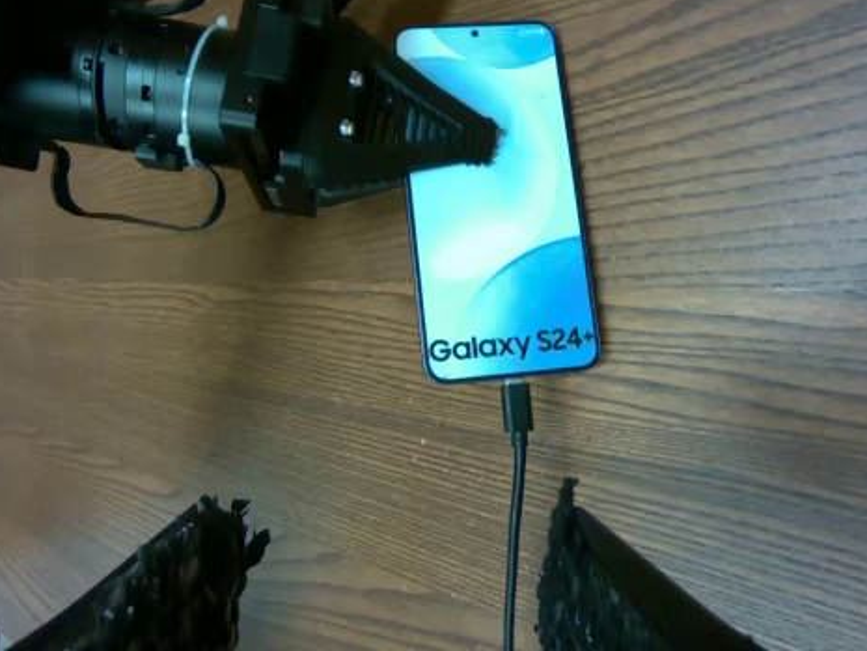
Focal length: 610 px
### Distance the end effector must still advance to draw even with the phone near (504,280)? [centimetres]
17.2 centimetres

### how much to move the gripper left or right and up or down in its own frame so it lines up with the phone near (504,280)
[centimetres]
right by 4.3 centimetres, down by 2.5 centimetres

